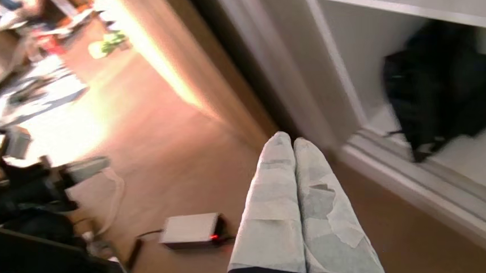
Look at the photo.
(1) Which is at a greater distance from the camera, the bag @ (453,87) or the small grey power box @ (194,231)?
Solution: The small grey power box
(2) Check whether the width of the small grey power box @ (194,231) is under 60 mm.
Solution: No
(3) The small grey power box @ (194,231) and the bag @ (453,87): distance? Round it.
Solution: Approximately 33 in
